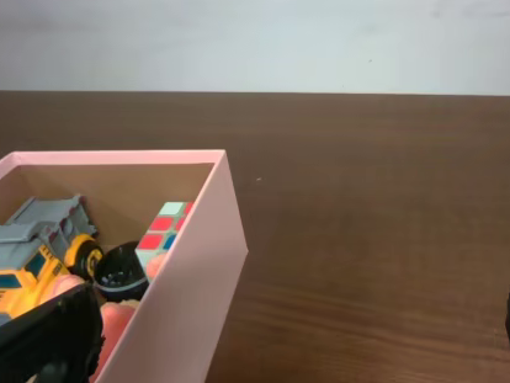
I'd like the distance from the camera to the truck. Give it in centimetres. Round it.
Answer: 28
Does the truck appear on the left or right relative to the tool tip?
Answer: left
